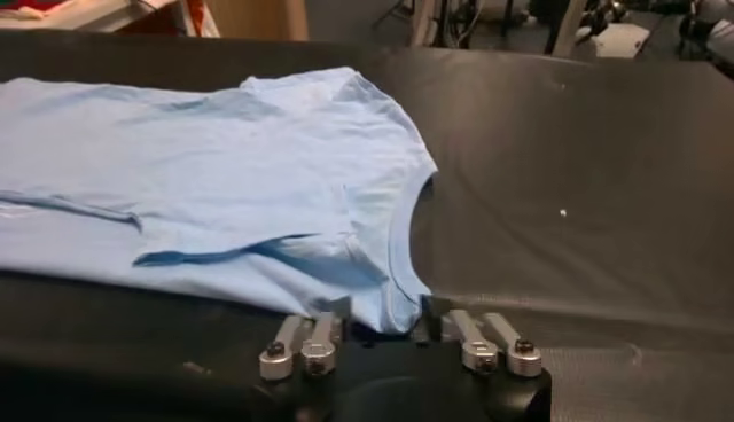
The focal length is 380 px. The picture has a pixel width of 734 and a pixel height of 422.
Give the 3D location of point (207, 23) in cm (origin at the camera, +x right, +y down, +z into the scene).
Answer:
(-54.0, -64.4, 124.3)

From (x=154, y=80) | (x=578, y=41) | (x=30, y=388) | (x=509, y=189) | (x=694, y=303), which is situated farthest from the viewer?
(x=578, y=41)

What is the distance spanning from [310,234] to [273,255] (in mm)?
30

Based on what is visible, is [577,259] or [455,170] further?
[455,170]

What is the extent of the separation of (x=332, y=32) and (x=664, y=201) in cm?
325.4

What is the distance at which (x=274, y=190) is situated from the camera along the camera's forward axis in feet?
1.07

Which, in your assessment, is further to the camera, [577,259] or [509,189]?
[509,189]

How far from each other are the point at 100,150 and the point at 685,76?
2.549 ft

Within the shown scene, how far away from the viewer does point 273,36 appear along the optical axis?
196.4cm

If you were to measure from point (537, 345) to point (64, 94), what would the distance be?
60.9 centimetres

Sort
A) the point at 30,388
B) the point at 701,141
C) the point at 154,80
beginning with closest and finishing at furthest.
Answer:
1. the point at 30,388
2. the point at 701,141
3. the point at 154,80

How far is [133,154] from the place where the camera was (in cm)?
38.9

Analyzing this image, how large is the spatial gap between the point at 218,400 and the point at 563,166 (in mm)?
375

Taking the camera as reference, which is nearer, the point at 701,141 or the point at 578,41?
the point at 701,141

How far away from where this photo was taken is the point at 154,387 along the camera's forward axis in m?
0.23

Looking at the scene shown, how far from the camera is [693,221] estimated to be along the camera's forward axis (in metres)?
0.33

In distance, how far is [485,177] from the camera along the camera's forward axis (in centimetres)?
37.9

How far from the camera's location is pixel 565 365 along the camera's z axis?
23.9cm

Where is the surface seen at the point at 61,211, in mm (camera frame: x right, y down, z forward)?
(-275, -5, 333)

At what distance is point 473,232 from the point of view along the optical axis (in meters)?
0.33

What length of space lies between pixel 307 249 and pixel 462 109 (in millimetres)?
310

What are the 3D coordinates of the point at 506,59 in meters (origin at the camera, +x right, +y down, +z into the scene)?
(0.215, -0.249, 0.591)

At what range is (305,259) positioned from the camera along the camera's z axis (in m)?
0.27
